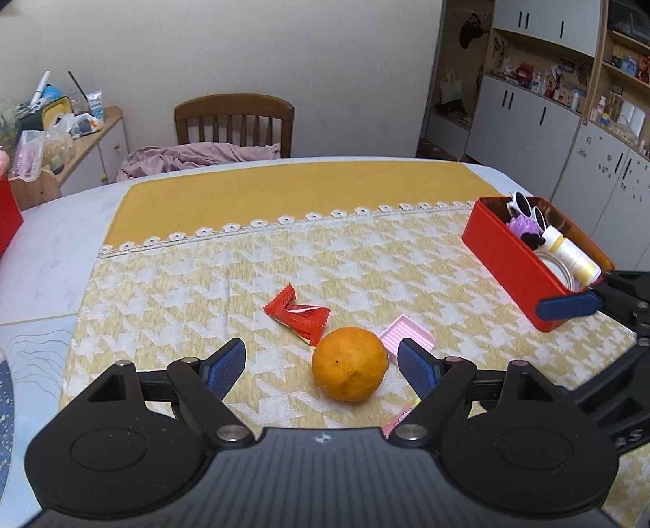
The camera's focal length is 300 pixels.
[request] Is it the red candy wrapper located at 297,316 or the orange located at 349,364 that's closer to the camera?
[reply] orange
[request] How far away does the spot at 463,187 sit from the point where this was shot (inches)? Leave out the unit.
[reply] 20.3
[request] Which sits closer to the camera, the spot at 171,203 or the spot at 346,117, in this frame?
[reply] spot at 171,203
